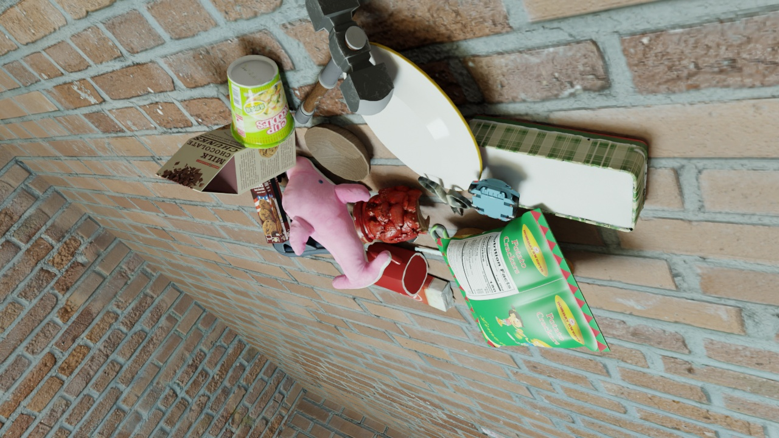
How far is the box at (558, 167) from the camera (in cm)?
65.1
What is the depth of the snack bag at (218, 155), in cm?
87.7
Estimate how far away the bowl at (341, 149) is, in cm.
86.5
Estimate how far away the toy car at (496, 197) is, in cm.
67.9
